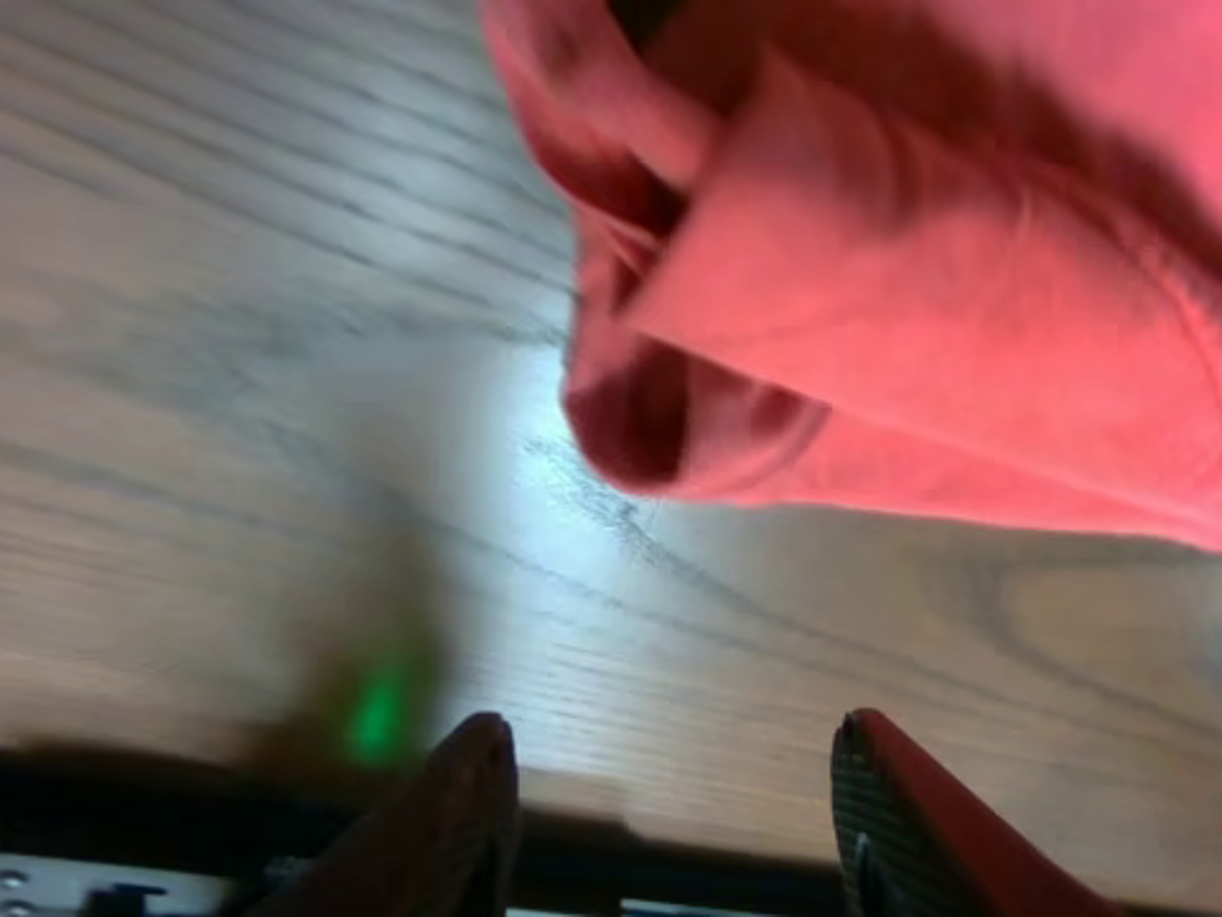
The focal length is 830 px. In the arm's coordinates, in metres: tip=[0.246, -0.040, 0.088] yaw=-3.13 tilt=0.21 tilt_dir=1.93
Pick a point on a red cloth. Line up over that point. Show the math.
Red cloth: at (1034, 253)
Spot straight below the gripper: (642, 356)
Error right in the picture ~ 0.067 m
Error up in the picture ~ 0.027 m
Picture right, in the arm's axes = (cos(yaw), sin(yaw)) = (cos(-3.13), sin(-3.13)) = (-1.000, -0.012)
Picture up, in the arm's axes = (-sin(yaw), cos(yaw)) = (0.012, -1.000)
Move = error right * picture right + error up * picture up = 0.067 * (-1.000, -0.012) + 0.027 * (0.012, -1.000) = (-0.067, -0.028) m
Target = tip + move = (0.246, -0.040) + (-0.067, -0.028) = (0.179, -0.068) m
Distance to move = sqrt((-0.067)**2 + (-0.028)**2) = 0.073 m
Lined up before the move (within 0.02 m)? 0.073 >= 0.02, so no
